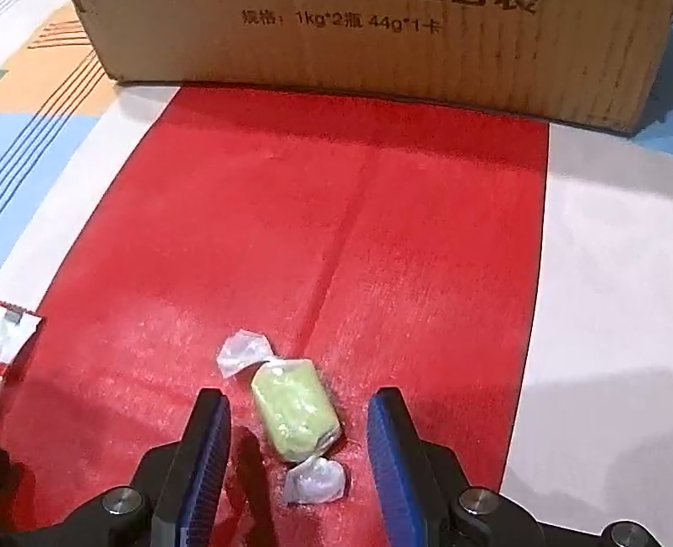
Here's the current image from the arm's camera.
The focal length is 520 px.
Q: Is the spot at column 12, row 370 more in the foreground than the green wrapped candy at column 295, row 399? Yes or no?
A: no
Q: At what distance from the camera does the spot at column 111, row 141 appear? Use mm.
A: About 206 millimetres from the camera.
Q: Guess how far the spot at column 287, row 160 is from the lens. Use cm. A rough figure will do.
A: That's 19 centimetres.
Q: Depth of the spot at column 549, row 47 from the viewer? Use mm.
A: 152 millimetres.
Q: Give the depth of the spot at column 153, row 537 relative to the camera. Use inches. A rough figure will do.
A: It's about 3 inches away.
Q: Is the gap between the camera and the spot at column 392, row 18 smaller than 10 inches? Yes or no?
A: yes
